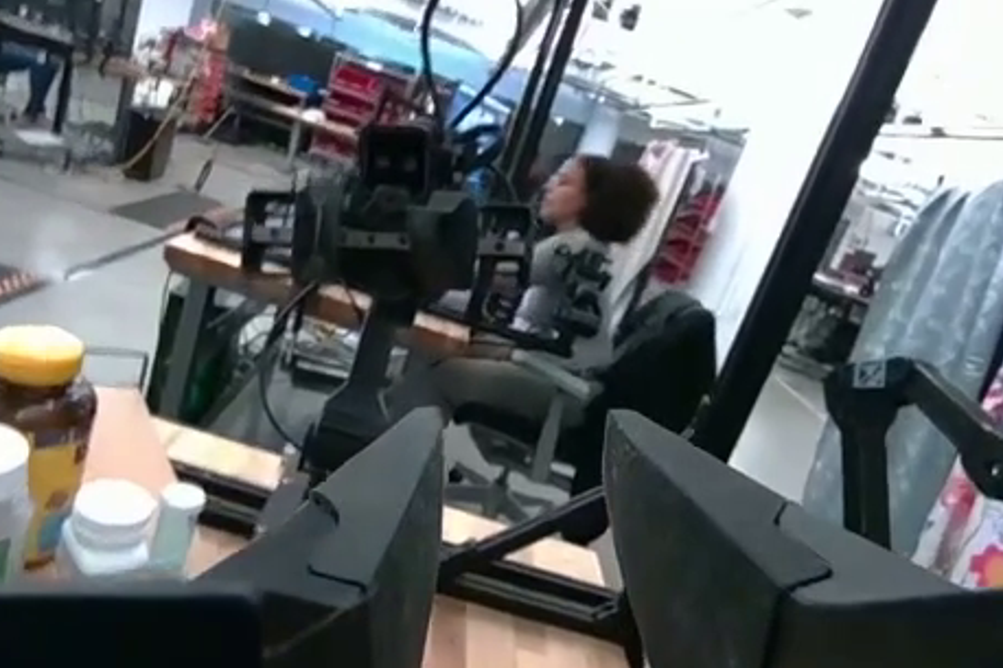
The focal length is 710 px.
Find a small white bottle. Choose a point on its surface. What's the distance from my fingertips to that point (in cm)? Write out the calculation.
Where the fingertips would meet: pixel (536, 445), depth ≈ 11.0 cm
Small white bottle: pixel (104, 553), depth ≈ 36.6 cm
Forward = object depth − fingertip depth = 36.6 − 11.0 = 25.6 cm
Right of the fingertips ≈ -20.1 cm
Down from the fingertips ≈ 10.2 cm
Straight-line distance = √(forward² + right² + down²) = √(25.6² + (-20.1)² + 10.2²) = 34.1 cm
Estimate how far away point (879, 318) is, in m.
3.225
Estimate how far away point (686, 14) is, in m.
5.146
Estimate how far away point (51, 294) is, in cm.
321.8
